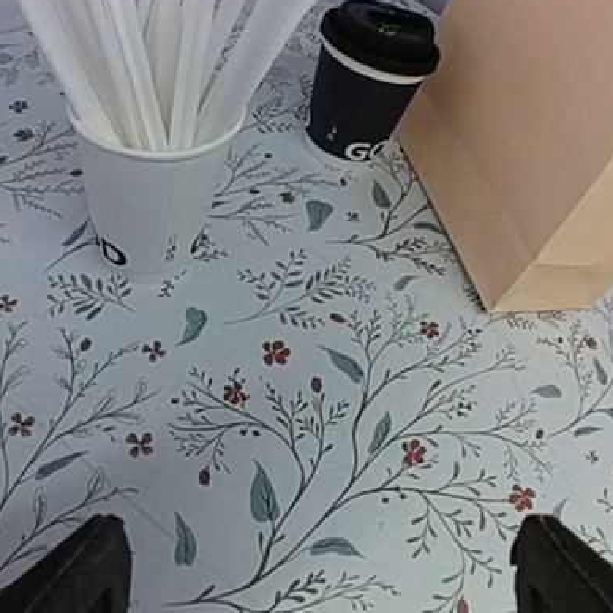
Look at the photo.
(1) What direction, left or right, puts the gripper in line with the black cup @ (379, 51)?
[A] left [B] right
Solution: [B] right
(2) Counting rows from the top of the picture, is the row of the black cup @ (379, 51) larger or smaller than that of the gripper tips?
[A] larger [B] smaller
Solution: [B] smaller
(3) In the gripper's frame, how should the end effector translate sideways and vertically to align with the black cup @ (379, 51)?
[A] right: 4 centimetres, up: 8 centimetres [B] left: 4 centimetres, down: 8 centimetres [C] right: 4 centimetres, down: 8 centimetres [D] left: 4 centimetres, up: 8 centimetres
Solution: [A] right: 4 centimetres, up: 8 centimetres
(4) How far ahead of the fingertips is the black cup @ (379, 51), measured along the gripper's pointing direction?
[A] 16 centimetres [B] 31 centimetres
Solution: [B] 31 centimetres
